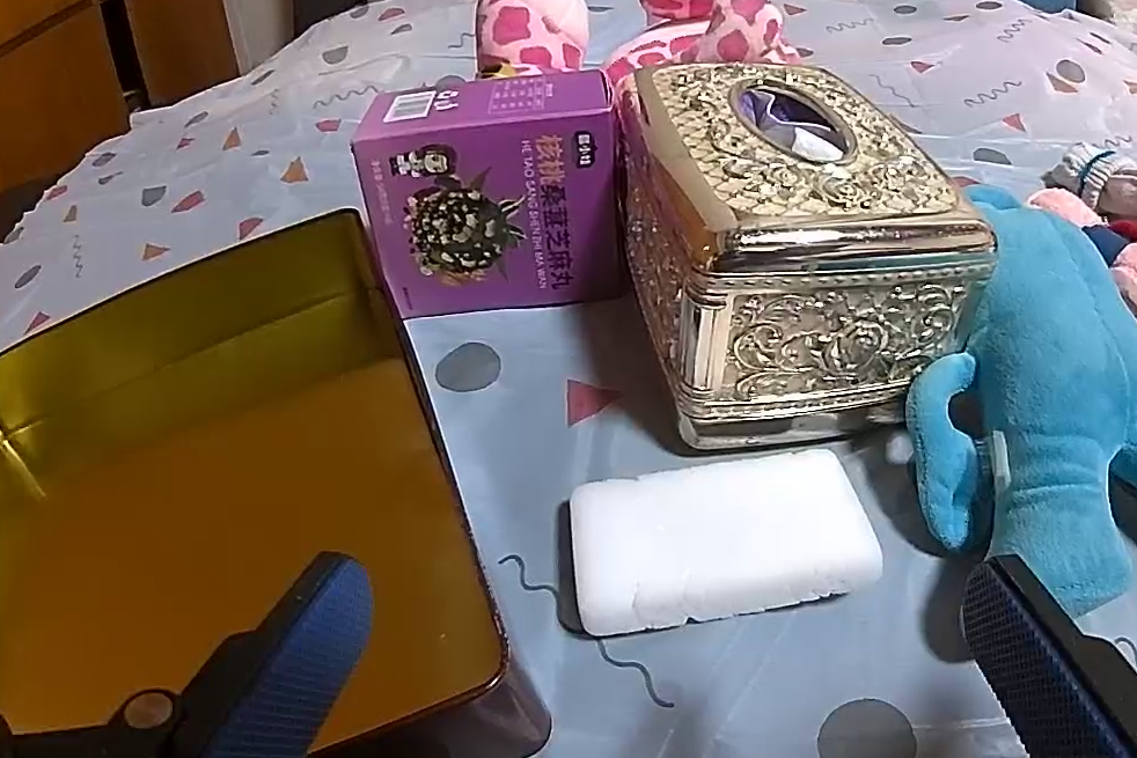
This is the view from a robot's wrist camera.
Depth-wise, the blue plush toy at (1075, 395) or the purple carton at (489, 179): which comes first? The blue plush toy sits closer.
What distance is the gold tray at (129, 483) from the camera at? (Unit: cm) I'd say 26.0 centimeters.
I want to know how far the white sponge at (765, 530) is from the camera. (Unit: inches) Around 8.7 inches.
